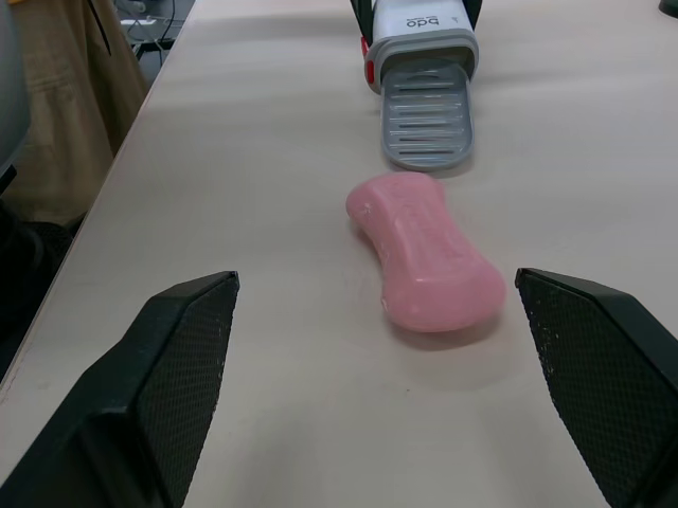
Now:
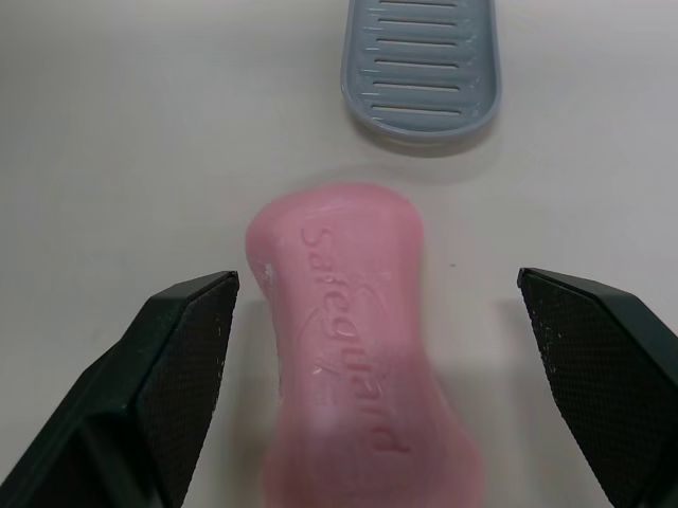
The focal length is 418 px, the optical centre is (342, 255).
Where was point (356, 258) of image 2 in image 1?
[415, 193]
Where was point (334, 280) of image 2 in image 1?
[406, 200]
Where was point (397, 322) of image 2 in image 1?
[443, 215]
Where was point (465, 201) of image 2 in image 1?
[463, 193]
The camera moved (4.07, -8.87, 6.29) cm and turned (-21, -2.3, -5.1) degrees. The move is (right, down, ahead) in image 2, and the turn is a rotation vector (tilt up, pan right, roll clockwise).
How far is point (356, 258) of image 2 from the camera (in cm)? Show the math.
In image 1: (415, 193)
Lens distortion: small
Without the rotation = (415, 193) rotated by (21, 2.3, 5.1) degrees = (457, 27)
Parallax in y = 27 - 258 = -231 px
Pixels from centre = 27 - 255 = -228 px
Depth = (focal length * move down - pixels from centre * move ahead) / parallax = (418 * (-8.87) - (-228) * 6.29) / (-231) = (-3707.66 - (-1434.12)) / (-231) = -2273.54 / (-231) = 9.8 cm
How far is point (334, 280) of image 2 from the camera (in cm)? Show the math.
In image 1: (406, 200)
Lens distortion: small
Without the rotation = (406, 200) rotated by (21, 2.3, 5.1) degrees = (445, 35)
Parallax in y = 35 - 280 = -245 px
Pixels from centre = 35 - 255 = -220 px
Depth = (focal length * move down - pixels from centre * move ahead) / parallax = (418 * (-8.87) - (-220) * 6.29) / (-245) = (-3707.66 - (-1383.8)) / (-245) = -2323.86 / (-245) = 9.5 cm
